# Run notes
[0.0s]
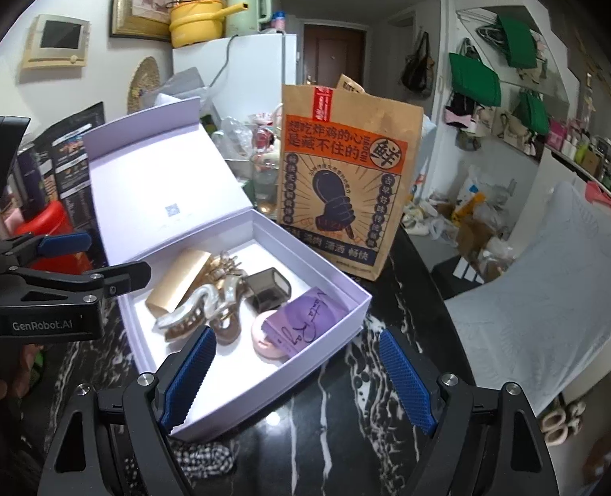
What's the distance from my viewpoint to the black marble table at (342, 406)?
Depth: 195mm.
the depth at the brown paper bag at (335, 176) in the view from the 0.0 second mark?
270mm, roughly.
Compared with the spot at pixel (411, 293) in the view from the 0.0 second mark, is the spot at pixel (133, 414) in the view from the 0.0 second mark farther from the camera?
No.
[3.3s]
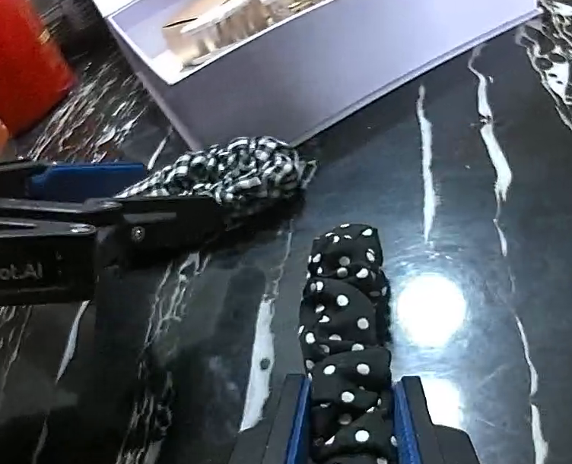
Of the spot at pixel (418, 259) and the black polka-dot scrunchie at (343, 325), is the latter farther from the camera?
No.
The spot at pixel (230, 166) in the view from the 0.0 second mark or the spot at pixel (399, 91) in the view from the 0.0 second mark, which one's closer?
The spot at pixel (230, 166) in the view from the 0.0 second mark is nearer the lens.
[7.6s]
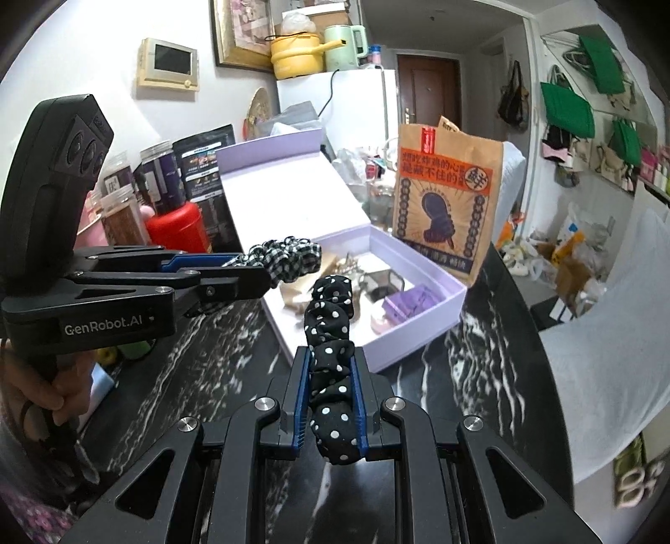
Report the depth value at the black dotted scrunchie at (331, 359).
102mm from the camera.
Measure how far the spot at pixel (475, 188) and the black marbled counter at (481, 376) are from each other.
Roughly 237mm.
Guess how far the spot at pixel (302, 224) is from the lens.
Looks like 415mm.
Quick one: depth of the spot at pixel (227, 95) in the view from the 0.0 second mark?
Looks like 803mm.
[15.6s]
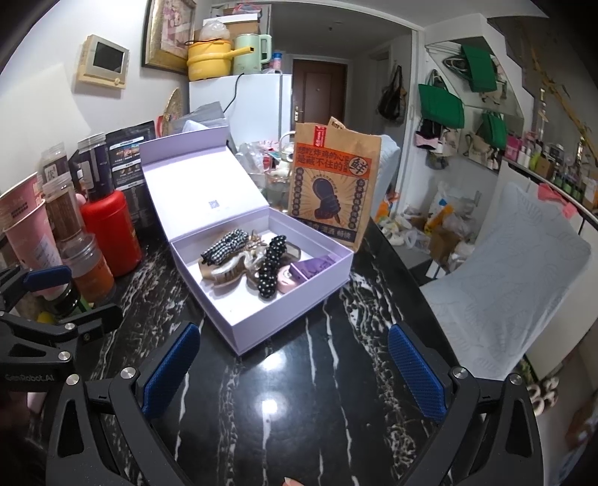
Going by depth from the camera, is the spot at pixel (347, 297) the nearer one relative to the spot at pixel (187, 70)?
Yes.
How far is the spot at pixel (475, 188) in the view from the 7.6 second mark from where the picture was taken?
It's 285mm away.
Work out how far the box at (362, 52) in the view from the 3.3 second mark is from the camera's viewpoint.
It's about 204mm away.
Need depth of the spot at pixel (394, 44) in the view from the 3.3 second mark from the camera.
Somewhere near 209mm.
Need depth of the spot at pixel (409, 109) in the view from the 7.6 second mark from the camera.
2937mm.
